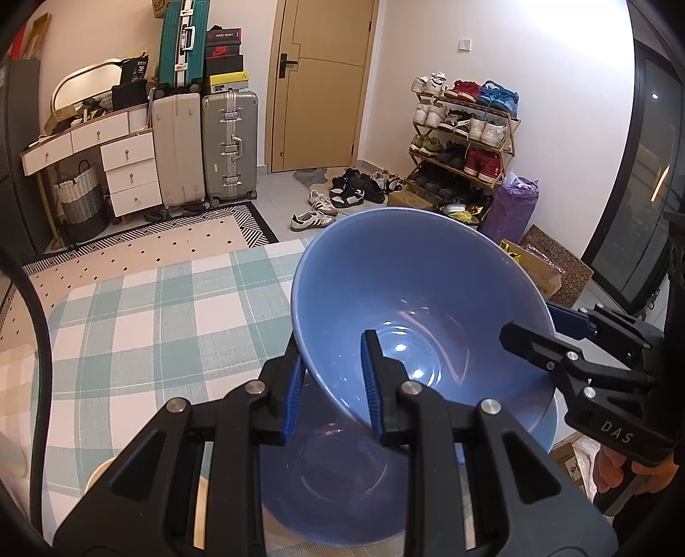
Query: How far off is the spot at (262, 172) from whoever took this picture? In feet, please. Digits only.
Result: 8.8
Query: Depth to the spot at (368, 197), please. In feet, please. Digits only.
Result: 7.6
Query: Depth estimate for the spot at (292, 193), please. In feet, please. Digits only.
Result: 7.9
